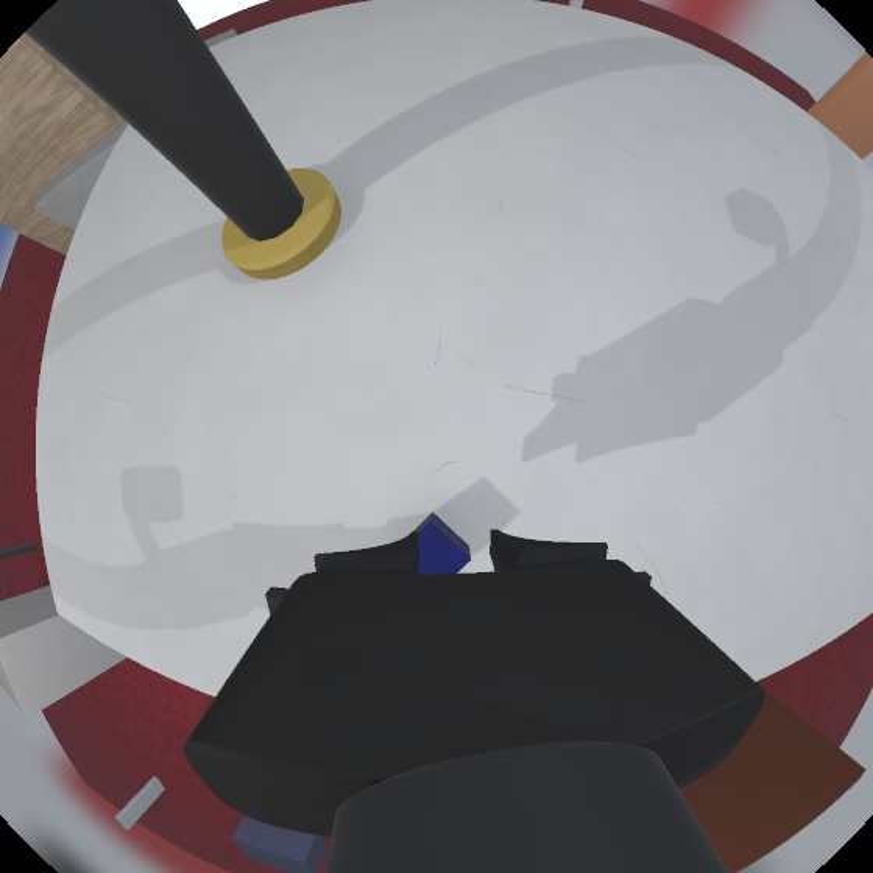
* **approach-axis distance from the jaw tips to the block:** 2.3 centimetres.
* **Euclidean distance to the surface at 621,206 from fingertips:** 26.0 centimetres.
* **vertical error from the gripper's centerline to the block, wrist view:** Down 1.2 centimetres.
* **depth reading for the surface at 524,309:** 20.7 centimetres.
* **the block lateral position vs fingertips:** Left 0.5 centimetres.
